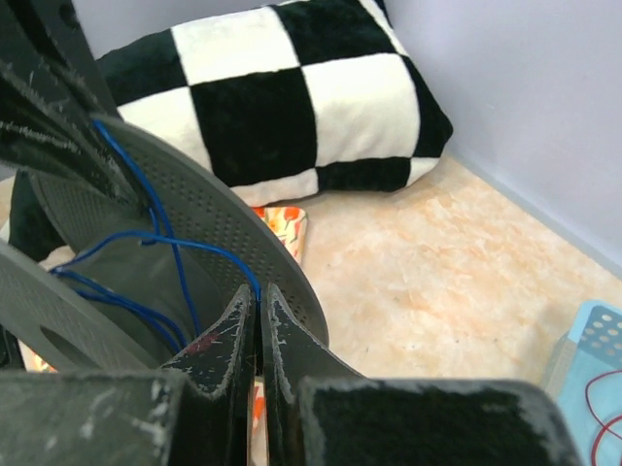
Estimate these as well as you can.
### Which is at a greater distance from the camera, the point at 560,269 or the point at 162,282?
The point at 560,269.

### What's the distance to the point at 475,230 from the camera position in centimetres?
Approx. 64.0cm.

### Estimate depth: the point at 288,144. Give it in centimetres.
Approx. 56.5cm.

### how far away is the point at 429,214 from the camera in this shot
Give it in centimetres.
Approx. 65.6cm.

### Compute the norm of the vector from the point at 115,125 to the point at 288,144. Give it in centimetres.
Approx. 41.8cm.

### The point at 441,140: how much farther than the point at 115,125 in centimetres?
Approx. 47.8cm.

